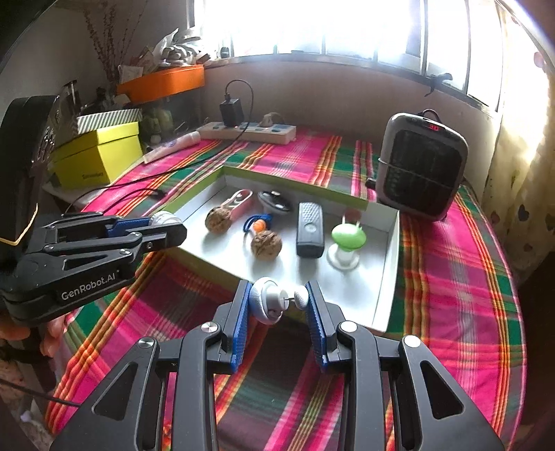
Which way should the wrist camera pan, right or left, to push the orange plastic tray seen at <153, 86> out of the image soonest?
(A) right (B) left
A
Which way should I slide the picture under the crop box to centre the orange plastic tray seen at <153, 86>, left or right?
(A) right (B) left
A
